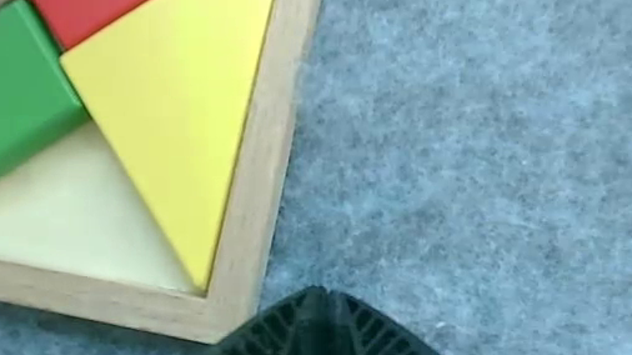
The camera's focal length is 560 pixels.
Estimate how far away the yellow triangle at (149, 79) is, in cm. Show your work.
True span ≈ 4.7 cm
Opposite edges: (62, 59), (247, 102)
Span in the image = √((247 − 62)² + (102 − 59)²) = 190 px
Depth = focal length × true span / span in the image = 560 × 4.7 / 190 = 13.9 cm
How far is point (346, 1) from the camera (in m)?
0.146
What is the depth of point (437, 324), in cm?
13.4
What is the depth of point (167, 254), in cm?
13.7
